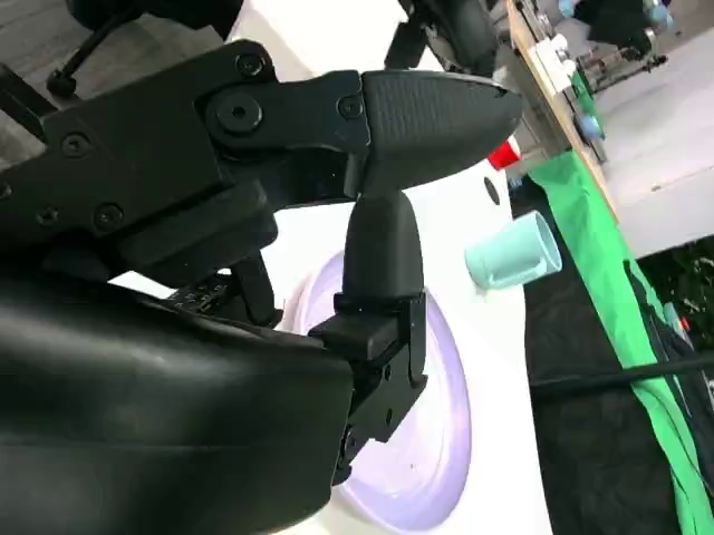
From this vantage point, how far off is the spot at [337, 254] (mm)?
300 millimeters.
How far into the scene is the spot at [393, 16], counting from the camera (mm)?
597 millimeters.
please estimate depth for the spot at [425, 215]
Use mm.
471 millimeters.
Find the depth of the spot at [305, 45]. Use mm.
399 millimeters.
